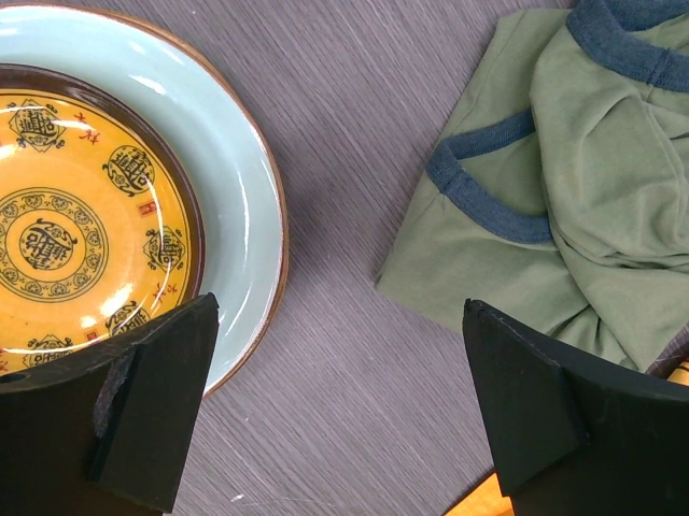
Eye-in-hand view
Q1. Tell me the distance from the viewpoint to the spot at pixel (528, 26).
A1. From the lens, the spot at pixel (528, 26) is about 0.225 metres away.

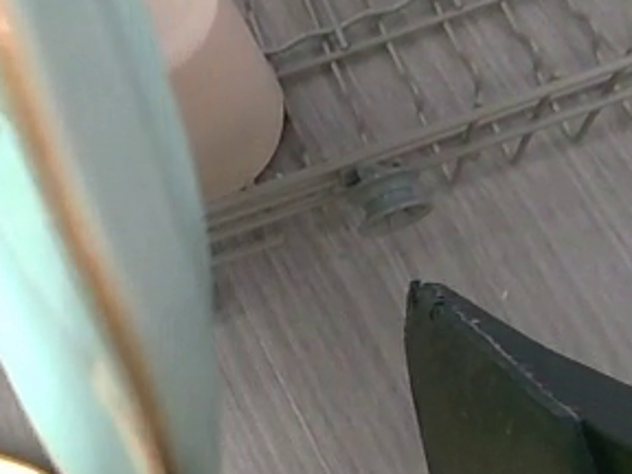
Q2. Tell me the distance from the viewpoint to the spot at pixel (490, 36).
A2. From the lens, the spot at pixel (490, 36) is about 0.424 metres away.

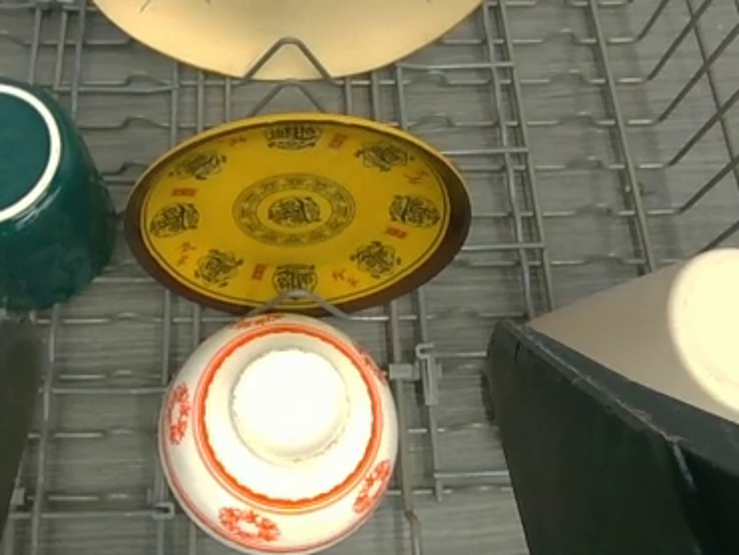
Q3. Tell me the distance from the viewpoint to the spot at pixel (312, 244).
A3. From the lens, the spot at pixel (312, 244) is about 0.378 metres away.

